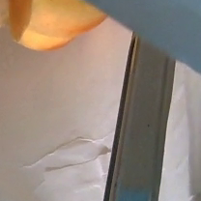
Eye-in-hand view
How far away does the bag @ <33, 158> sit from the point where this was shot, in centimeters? It's 24.9 centimeters away.
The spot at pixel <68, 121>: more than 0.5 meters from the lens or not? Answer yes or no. No
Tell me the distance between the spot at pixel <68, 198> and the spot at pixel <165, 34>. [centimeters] The distance is about 19.5 centimeters.
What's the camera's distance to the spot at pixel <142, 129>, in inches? The depth is 3.4 inches.
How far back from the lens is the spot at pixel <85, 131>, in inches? Roughly 9.8 inches from the viewpoint.
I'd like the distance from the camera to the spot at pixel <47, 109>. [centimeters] The depth is 24.6 centimeters.
